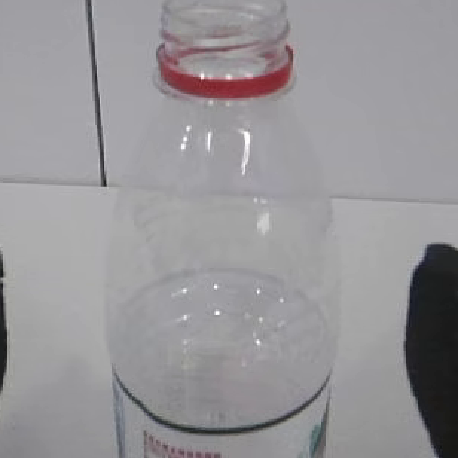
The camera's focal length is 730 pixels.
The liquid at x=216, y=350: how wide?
4.0 centimeters

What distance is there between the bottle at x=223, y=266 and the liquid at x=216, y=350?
2.1 centimeters

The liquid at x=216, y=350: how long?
5.7 centimeters

